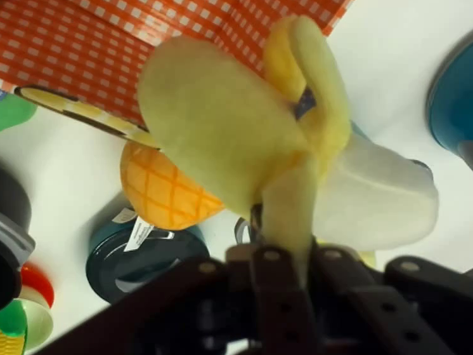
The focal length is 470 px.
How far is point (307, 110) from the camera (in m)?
0.161
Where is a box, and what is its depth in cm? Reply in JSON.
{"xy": [45, 18], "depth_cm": 28.2}
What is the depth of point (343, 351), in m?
0.094
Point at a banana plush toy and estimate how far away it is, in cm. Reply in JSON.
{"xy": [268, 158], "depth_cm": 15.4}
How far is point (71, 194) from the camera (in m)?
0.402
